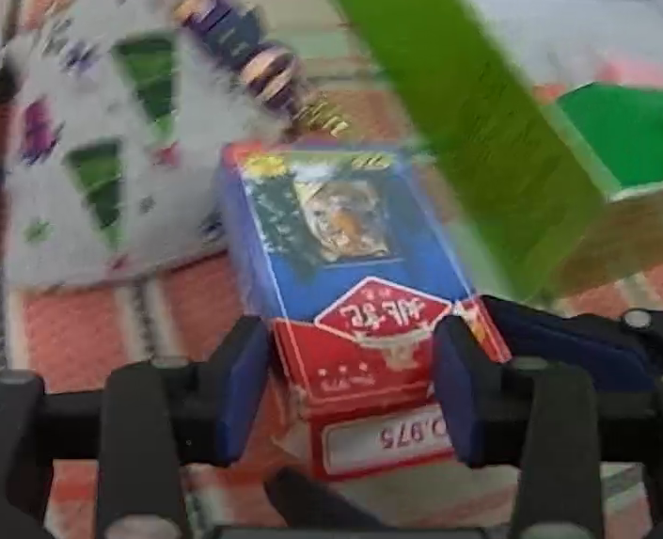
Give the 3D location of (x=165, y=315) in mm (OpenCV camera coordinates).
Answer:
(-54, 16, 225)

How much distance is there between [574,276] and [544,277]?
0.61 inches

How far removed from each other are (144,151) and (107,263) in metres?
0.037

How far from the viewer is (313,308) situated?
158mm

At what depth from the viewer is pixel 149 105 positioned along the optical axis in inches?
8.60

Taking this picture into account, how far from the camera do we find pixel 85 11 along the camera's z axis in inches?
8.85

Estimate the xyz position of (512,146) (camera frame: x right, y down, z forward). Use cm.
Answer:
(6.6, -4.4, 24.8)

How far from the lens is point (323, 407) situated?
5.51 inches

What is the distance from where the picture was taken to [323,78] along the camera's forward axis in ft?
1.025

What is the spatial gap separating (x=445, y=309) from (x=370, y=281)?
0.75 inches

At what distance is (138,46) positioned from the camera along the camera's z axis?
0.223 metres

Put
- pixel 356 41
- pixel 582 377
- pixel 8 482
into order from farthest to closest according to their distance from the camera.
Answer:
pixel 356 41, pixel 582 377, pixel 8 482

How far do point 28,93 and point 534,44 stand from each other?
280mm

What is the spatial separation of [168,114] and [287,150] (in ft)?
0.168

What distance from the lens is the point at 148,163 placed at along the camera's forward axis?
0.706 ft

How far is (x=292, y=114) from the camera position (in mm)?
277

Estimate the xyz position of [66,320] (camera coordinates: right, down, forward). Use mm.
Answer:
(-84, 18, 214)

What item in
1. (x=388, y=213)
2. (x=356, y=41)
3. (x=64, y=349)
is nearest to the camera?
(x=388, y=213)

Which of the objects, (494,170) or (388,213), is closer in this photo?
(388,213)

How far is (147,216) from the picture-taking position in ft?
0.703

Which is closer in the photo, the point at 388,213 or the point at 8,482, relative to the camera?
the point at 8,482

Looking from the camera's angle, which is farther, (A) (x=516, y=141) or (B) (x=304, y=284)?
(A) (x=516, y=141)

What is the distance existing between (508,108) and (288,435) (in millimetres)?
152
